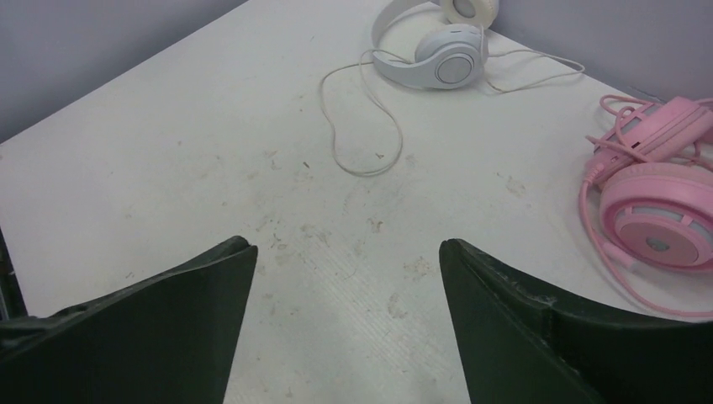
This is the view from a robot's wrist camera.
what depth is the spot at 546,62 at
The camera is 19.6 in from the spot at 546,62.

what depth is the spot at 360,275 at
The camera is 14.8 in from the spot at 360,275.

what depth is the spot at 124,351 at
The camera is 2.6 in from the spot at 124,351.

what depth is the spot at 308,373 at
The camera is 13.1 in from the spot at 308,373.

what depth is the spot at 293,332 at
The camera is 14.0 in from the spot at 293,332.

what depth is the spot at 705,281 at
The camera is 12.8 in from the spot at 705,281.

